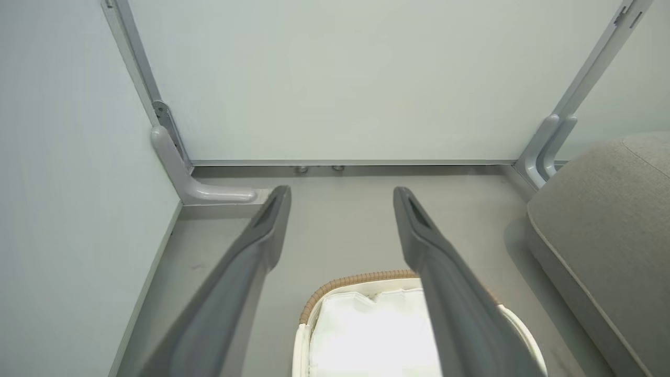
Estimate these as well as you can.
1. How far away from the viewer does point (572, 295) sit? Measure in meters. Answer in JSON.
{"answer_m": 0.46}
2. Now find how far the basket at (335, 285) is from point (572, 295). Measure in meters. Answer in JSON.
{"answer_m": 0.47}
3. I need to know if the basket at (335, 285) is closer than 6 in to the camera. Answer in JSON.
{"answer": false}
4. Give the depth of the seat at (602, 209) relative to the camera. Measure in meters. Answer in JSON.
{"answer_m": 0.41}
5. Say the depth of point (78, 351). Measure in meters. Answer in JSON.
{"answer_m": 0.27}
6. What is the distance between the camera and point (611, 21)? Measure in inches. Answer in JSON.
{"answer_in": 20}
